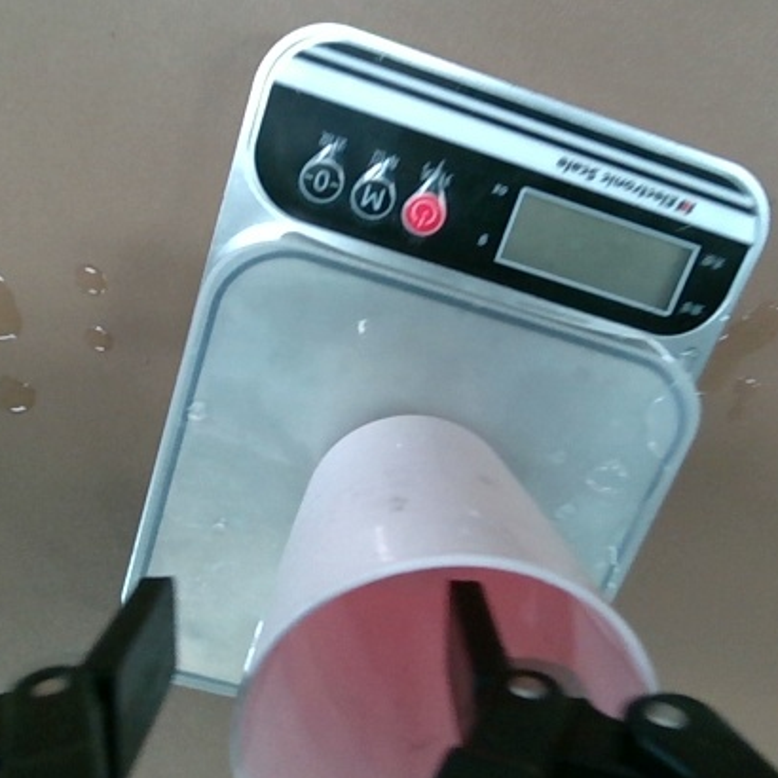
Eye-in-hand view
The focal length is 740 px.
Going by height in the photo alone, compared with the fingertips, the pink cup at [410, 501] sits higher.
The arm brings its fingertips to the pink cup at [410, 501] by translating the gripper 2.2 cm right, 2.8 cm up and 0.6 cm back.
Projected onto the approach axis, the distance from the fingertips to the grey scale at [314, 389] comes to 4.3 cm.
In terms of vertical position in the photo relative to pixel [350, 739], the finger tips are further up.
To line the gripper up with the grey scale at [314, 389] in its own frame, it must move 4.4 cm up.
